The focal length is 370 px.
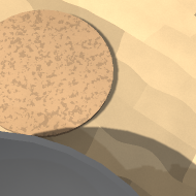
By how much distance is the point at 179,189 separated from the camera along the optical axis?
0.686ft

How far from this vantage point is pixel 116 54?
0.784 feet

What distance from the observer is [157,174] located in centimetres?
21.1

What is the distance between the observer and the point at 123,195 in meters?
0.159

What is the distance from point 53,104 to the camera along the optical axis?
0.220 meters

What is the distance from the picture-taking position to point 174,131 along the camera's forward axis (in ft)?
0.727
